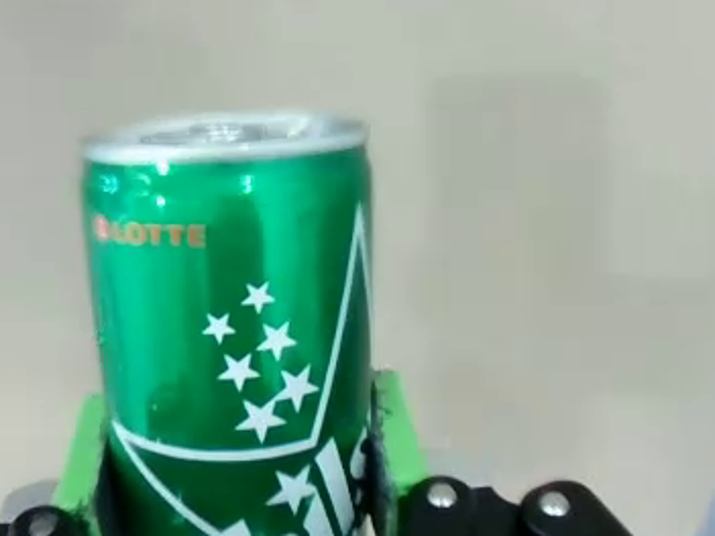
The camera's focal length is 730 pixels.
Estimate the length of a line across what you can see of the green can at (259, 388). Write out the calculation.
Real size ≈ 4.5 cm
Edges: (104, 388), (367, 388)
Size in the image = 367 - 104 = 263 px
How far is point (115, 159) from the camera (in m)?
0.11
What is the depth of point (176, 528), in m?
0.12
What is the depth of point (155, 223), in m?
0.11
